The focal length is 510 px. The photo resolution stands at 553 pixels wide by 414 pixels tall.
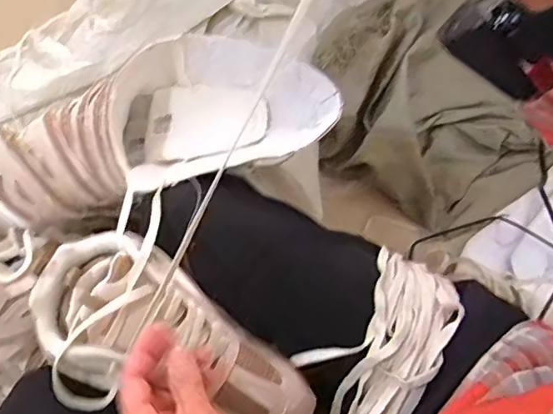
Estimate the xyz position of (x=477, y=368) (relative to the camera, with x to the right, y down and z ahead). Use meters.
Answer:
(0.146, 0.118, 0.401)

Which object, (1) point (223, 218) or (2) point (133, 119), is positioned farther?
(2) point (133, 119)

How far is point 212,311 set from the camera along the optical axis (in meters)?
0.437

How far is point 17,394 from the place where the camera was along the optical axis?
0.428m

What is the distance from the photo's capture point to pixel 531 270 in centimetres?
82.0

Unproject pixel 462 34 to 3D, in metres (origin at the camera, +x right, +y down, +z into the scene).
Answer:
(0.116, -0.109, 0.330)

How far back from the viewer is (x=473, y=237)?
34.97 inches

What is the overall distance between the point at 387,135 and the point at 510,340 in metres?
0.449

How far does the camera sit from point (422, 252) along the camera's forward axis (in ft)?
2.786

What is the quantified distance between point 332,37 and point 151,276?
588mm

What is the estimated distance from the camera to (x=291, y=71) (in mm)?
512

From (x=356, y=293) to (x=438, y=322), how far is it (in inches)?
2.64

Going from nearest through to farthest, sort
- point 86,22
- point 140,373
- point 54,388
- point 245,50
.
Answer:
point 140,373 < point 54,388 < point 245,50 < point 86,22

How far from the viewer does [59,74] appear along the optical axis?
2.752 feet

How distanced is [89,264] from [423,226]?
57.8cm

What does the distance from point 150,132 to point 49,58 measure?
1.510 feet

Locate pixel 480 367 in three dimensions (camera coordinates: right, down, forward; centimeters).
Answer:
(14.7, 11.7, 40.0)

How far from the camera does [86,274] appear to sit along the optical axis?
0.427 metres

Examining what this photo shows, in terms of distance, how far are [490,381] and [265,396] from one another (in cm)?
16.5

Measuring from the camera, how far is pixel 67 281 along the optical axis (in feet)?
1.369

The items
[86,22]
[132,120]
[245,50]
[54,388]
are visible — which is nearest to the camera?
[54,388]

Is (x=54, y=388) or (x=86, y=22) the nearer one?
(x=54, y=388)

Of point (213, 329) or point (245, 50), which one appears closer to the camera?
point (213, 329)
